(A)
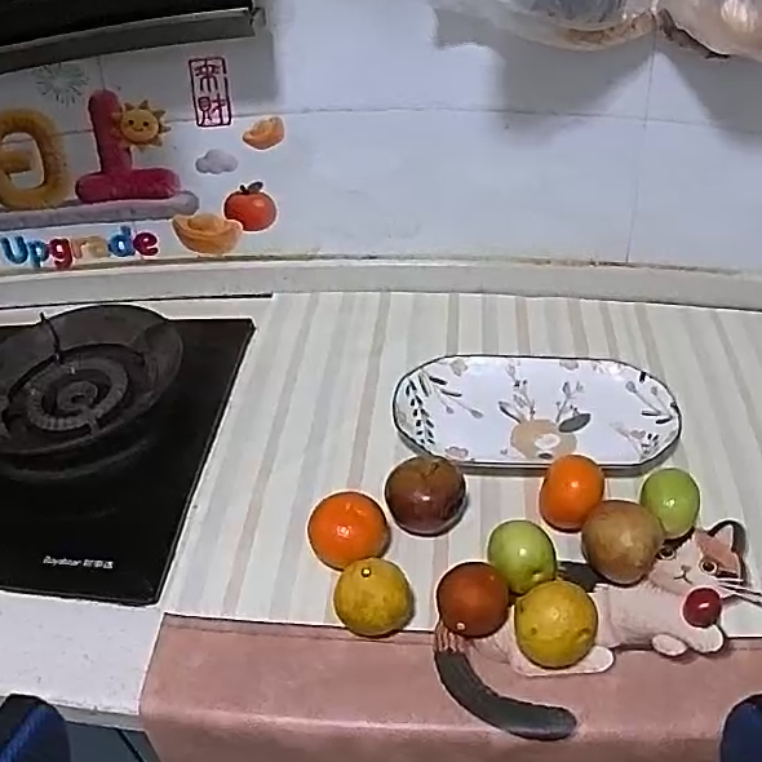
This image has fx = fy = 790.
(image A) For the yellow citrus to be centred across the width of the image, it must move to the left.
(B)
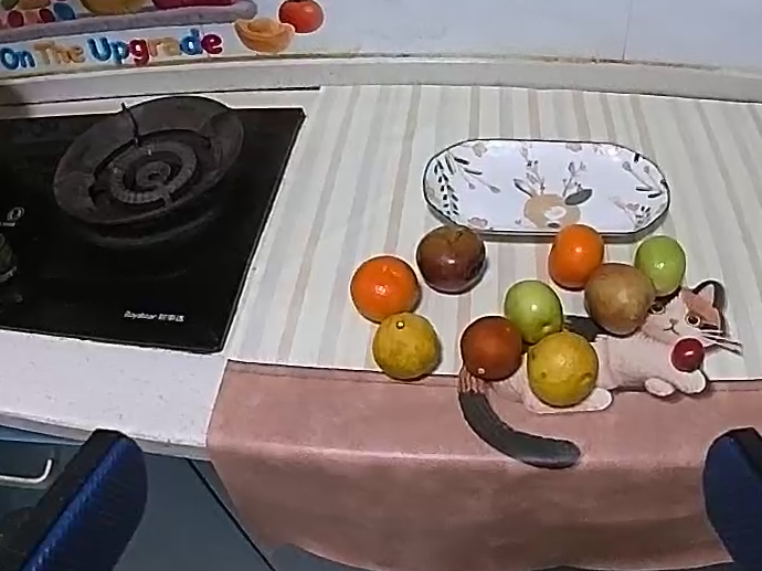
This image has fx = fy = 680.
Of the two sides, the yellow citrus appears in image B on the right.
